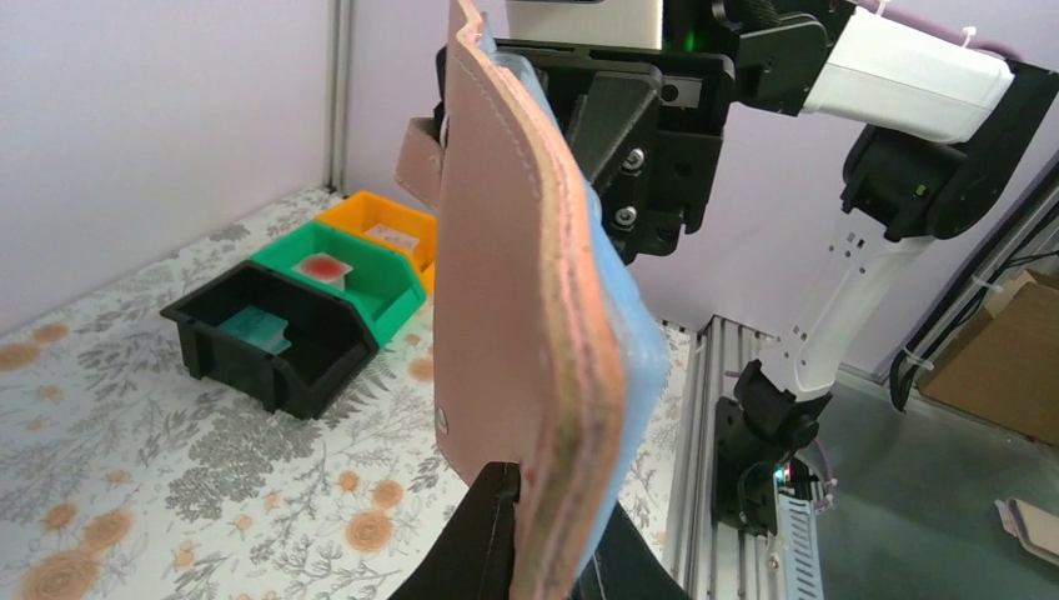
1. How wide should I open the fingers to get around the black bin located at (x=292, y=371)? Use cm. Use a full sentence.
The true width of the black bin located at (x=292, y=371) is 13.1 centimeters.
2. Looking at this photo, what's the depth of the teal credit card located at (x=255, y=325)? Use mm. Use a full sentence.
The distance between the lens and the teal credit card located at (x=255, y=325) is 617 millimeters.
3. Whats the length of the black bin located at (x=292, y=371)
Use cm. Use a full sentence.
The estimated length of the black bin located at (x=292, y=371) is 18.7 centimeters.
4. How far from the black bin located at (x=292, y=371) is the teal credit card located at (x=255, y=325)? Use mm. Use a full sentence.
The Euclidean distance from the teal credit card located at (x=255, y=325) to the black bin located at (x=292, y=371) measures 140 millimeters.
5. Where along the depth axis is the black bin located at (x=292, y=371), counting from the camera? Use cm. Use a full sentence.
The z-distance from the camera to the black bin located at (x=292, y=371) is 51.6 centimeters.
